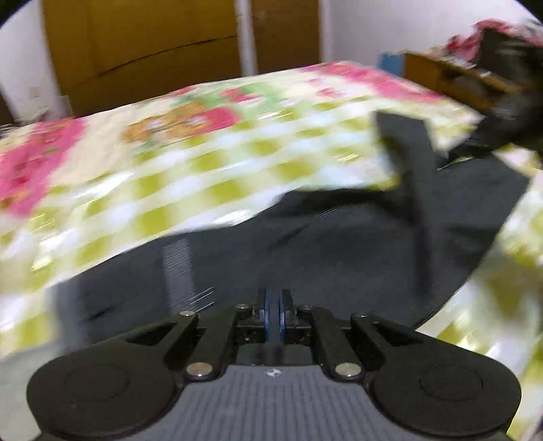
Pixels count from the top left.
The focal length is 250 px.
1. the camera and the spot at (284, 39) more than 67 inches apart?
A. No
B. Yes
B.
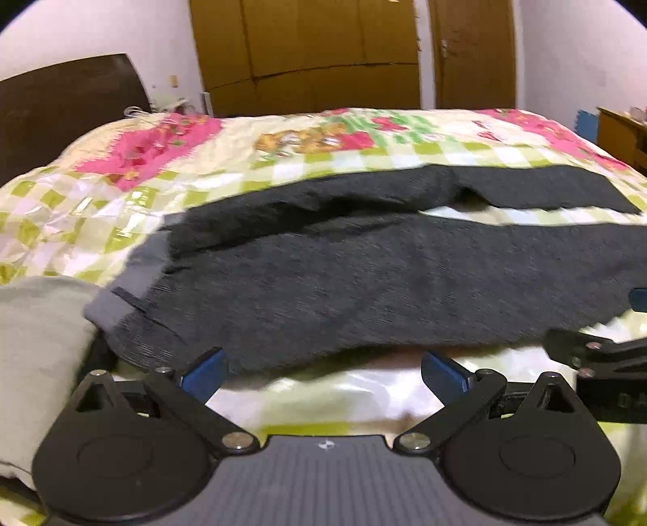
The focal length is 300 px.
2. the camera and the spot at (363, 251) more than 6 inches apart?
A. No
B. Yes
B.
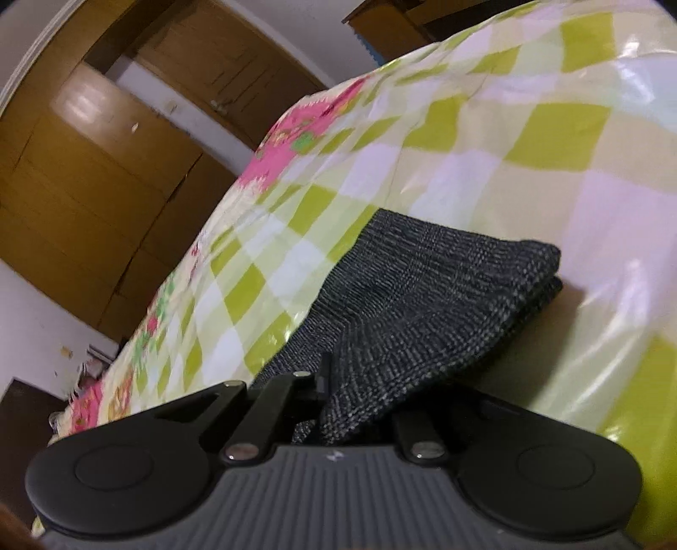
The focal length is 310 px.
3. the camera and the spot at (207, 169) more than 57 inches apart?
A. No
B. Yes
B.
